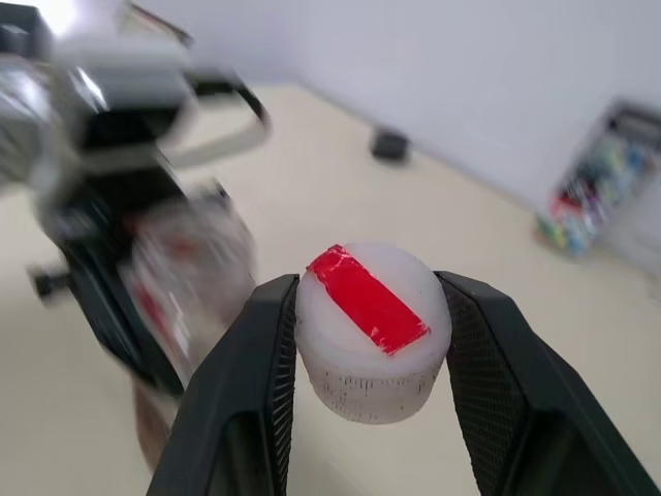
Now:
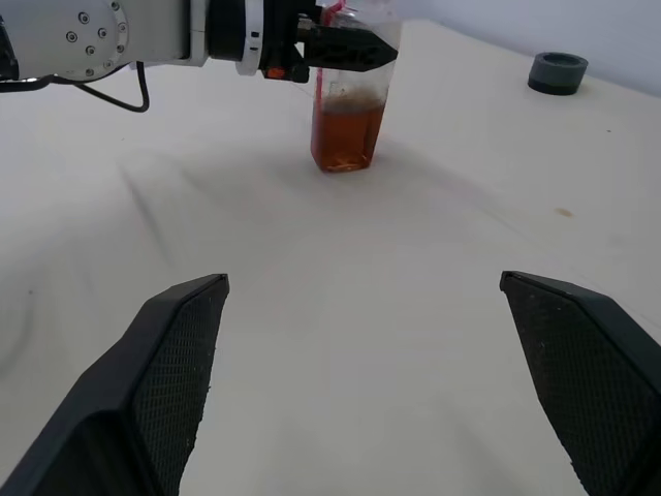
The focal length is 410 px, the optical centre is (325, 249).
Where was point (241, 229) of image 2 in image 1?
hidden
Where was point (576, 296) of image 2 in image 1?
on the gripper
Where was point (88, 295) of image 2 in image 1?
out of view
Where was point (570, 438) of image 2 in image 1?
on the gripper
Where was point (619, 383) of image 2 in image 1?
on the gripper
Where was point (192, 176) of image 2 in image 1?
hidden
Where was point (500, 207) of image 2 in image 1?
hidden
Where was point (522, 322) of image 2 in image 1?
on the gripper
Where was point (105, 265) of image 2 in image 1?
out of view
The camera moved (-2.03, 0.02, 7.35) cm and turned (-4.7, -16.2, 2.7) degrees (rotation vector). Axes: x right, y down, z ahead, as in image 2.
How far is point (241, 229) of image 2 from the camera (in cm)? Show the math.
Match in image 1: hidden, so can't triangulate
Depth by eye ≈ 31.3 cm
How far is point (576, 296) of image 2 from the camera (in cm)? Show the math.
Match in image 1: it moves with the camera, so can't triangulate
Depth by eye ≈ 7.7 cm
